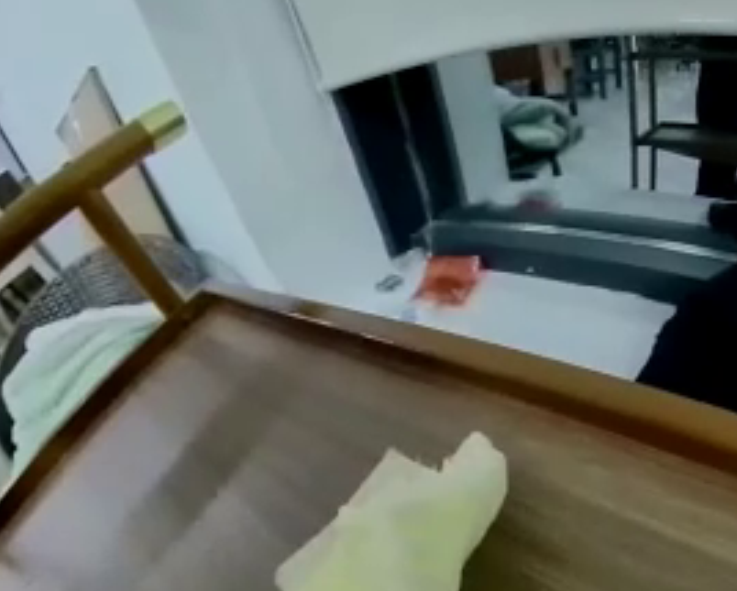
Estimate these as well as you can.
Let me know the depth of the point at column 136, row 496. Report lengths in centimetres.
17.9 centimetres
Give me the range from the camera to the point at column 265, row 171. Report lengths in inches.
25.9 inches
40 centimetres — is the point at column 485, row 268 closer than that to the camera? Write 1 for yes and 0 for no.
0
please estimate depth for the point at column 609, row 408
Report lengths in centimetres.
10.9 centimetres
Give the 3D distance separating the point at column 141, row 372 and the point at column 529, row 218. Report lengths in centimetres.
71.7 centimetres
